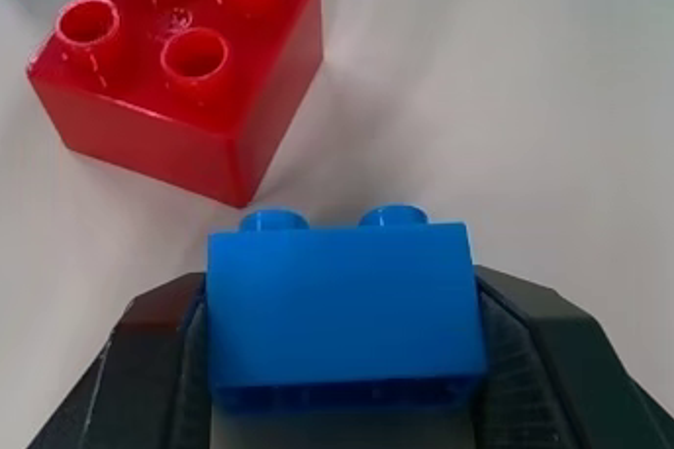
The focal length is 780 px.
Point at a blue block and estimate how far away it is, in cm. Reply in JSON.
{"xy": [345, 304], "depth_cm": 8.6}
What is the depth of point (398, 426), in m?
0.10
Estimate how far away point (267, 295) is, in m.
0.09
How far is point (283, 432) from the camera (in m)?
0.10
